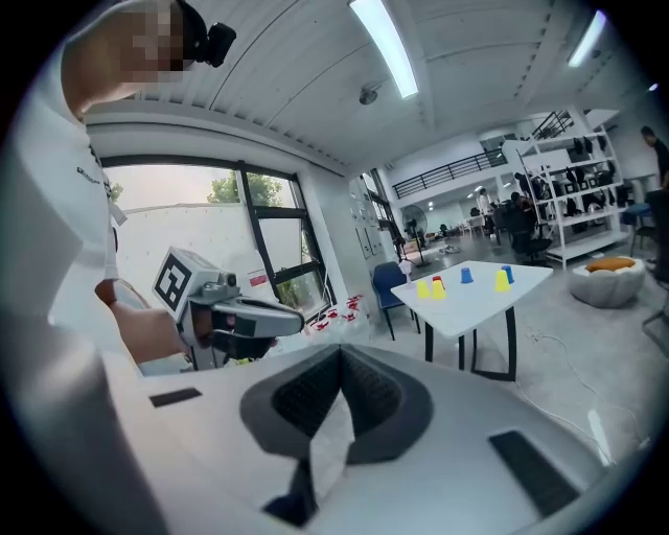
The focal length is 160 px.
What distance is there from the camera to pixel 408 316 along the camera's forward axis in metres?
2.032

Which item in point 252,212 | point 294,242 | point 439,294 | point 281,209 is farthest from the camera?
point 294,242

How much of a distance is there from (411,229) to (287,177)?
2953 millimetres

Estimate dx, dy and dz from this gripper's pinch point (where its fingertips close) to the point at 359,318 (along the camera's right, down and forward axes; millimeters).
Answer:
(201, 482, 1435)

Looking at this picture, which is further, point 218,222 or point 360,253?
point 360,253

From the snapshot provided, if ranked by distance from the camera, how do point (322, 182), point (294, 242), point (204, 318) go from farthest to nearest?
point (322, 182) → point (294, 242) → point (204, 318)

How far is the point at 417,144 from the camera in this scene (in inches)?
92.58

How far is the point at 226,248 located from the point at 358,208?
178.5 centimetres

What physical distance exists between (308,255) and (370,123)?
7.542 ft

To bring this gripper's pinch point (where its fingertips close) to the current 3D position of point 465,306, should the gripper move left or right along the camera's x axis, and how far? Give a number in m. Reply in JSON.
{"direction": "right", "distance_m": 0.515}

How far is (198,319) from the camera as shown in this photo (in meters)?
0.160

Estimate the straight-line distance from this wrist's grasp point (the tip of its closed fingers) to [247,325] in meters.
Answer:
0.117

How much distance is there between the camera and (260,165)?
182.6cm

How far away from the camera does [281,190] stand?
216.6 cm

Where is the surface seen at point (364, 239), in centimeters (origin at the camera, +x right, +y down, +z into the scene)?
(33.8, -35.3, 214.4)

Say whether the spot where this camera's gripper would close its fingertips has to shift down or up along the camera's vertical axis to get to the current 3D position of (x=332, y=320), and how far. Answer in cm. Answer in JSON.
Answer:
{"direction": "down", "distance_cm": 52.2}

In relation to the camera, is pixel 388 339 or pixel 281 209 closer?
pixel 388 339

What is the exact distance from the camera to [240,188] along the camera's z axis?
1574mm

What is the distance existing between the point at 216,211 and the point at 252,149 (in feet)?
2.797

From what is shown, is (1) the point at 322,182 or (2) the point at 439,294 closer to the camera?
(2) the point at 439,294

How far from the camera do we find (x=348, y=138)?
2.192 meters

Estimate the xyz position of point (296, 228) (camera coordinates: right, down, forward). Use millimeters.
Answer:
(-663, -566, 2322)

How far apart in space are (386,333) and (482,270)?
135.8 centimetres

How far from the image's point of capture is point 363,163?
292.7 cm

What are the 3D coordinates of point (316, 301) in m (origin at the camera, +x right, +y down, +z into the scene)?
(-0.368, 0.564, 2.403)

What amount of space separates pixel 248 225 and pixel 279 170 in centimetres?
111.6

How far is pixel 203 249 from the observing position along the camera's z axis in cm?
121.3
